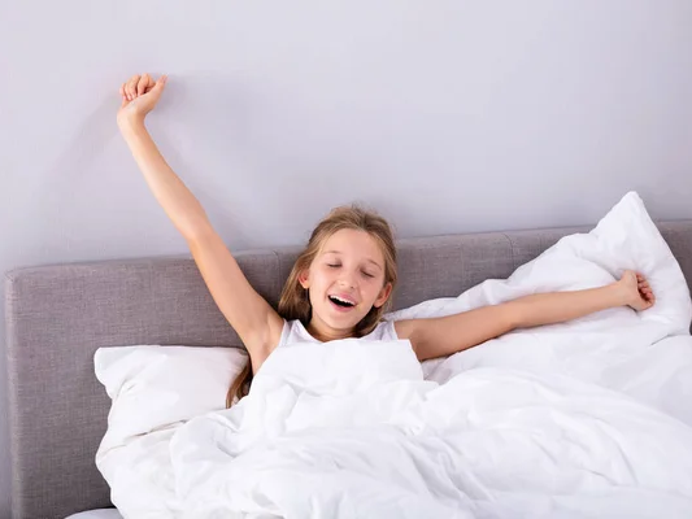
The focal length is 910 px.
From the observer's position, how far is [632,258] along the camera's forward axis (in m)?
2.18

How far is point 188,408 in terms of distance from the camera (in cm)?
180

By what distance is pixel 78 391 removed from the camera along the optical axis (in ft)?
6.07

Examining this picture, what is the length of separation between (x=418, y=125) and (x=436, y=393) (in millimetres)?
741

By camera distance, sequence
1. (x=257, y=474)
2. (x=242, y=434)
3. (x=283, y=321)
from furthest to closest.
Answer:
(x=283, y=321) > (x=242, y=434) > (x=257, y=474)

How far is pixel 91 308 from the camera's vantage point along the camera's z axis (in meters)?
1.85

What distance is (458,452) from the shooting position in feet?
5.04

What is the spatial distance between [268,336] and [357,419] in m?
0.35

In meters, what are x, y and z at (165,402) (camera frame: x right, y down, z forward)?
(-0.35, 0.28, 1.78)

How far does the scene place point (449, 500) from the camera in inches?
55.9

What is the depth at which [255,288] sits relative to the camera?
1992 mm

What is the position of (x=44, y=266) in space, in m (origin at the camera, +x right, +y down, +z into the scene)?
(-0.61, 0.01, 1.87)

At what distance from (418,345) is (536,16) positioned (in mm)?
879

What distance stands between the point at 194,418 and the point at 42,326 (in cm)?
37

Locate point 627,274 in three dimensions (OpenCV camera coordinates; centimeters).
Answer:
(66, 3, 211)

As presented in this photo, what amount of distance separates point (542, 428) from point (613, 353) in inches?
19.8

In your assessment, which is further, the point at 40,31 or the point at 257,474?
the point at 40,31

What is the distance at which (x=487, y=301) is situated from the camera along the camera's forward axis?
2.12m

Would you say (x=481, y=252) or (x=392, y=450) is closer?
(x=392, y=450)

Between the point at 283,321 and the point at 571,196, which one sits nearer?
the point at 283,321

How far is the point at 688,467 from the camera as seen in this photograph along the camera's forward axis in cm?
152

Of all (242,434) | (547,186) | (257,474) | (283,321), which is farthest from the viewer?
(547,186)

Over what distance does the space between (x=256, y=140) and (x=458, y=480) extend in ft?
3.01
